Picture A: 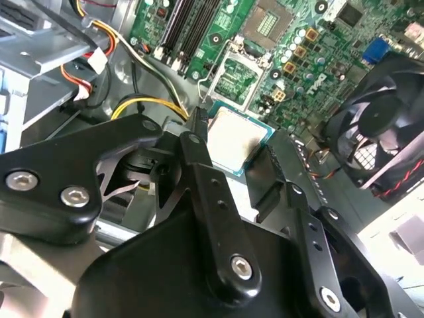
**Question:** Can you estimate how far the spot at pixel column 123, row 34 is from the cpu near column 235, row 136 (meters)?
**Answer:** 0.200 metres

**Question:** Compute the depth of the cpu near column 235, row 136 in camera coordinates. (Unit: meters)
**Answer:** 0.148 metres

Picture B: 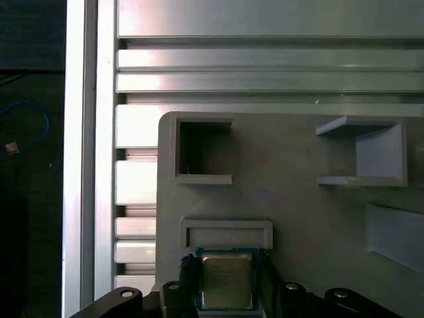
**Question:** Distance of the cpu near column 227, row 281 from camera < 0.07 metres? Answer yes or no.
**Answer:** no

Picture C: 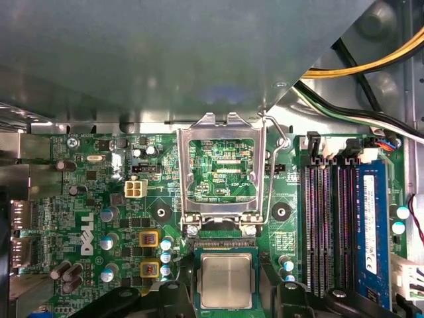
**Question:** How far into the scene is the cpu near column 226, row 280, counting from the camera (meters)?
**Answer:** 0.152 metres

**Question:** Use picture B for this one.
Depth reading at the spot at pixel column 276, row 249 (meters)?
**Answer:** 0.174 metres

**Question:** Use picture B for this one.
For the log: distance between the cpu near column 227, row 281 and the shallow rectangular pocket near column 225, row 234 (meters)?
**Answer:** 0.030 metres

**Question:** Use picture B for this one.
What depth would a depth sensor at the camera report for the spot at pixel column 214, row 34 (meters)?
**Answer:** 0.187 metres

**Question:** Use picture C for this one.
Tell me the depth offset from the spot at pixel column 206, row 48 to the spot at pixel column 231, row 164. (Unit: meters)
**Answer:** 0.096 metres

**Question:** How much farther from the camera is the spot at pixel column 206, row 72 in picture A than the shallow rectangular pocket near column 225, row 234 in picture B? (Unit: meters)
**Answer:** 0.122 metres

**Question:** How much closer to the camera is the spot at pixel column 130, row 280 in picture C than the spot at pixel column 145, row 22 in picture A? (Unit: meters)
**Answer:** 0.099 metres

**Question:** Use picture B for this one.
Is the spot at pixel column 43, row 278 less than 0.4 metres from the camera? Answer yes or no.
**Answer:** no

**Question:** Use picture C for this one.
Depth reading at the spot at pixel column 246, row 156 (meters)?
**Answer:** 0.168 metres

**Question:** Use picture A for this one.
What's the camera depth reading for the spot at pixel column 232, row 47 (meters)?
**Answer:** 0.270 metres

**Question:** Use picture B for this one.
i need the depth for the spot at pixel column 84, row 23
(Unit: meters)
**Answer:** 0.187 metres

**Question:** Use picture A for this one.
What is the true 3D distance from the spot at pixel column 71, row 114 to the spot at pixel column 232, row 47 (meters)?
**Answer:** 0.181 metres

